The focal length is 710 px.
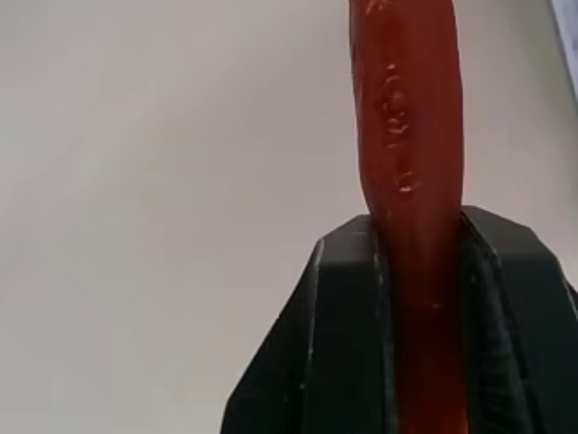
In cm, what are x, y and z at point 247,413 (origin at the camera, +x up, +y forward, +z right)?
(-1.8, 6.6, -0.3)

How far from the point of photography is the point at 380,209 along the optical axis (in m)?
0.087

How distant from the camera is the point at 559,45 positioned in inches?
6.10

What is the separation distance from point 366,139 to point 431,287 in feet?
0.065

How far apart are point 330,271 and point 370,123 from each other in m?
0.021

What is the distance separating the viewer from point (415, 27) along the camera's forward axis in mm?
85

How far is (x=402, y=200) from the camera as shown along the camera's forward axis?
85mm

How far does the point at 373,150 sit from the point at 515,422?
0.126 ft

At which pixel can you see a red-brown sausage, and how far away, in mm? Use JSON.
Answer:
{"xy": [406, 83], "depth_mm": 85}

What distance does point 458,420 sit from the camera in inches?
3.44

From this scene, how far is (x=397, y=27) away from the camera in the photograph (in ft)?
0.280

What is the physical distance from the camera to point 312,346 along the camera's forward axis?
0.221 feet

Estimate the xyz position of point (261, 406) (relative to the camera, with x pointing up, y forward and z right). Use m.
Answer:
(-0.017, 0.066, -0.002)

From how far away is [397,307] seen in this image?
86 millimetres

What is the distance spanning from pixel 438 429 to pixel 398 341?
1.2cm
